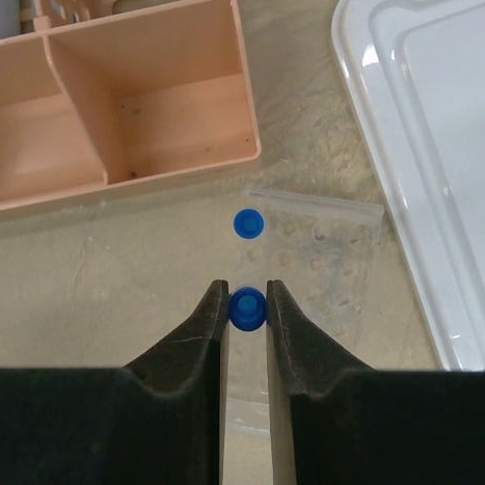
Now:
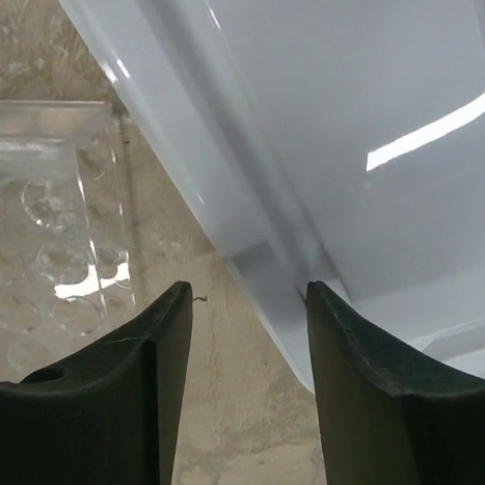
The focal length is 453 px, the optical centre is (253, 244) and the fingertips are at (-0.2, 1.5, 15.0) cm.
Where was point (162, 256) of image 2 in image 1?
[379, 313]
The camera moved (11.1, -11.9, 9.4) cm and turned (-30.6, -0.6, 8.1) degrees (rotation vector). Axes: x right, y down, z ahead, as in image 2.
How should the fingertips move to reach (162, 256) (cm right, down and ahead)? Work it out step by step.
Same point in image 1: (379, 313)
Lens distortion: small
Without the rotation = (379, 313) rotated by (30.6, 0.6, -8.1) degrees = (385, 41)
Shift in x = 385 - 162 = 223 px
Pixels from centre = 385 - 253 = 132 px
Depth = (focal length * move right - pixels from centre * move ahead) / shift = (453 * 11.1 - 132 * 9.4) / 223 = (5028.3 - 1240.8) / 223 = 3787.5 / 223 = 17.0 cm
Right of the camera = (x - centre x) * depth / focal length = (162 - 253) * 17.0 / 453 = -3.4 cm
Down from the camera = (y - centre y) * depth / focal length = (256 - 244) * 17.0 / 453 = 0.5 cm
Offset = (right, down, depth) - fingertips = (-3.4, 0.5, 17.0) - (-0.2, 1.5, 15.0) = (-3.2, -1.0, 2.0) cm
Would closing now pinch that exact spot? no
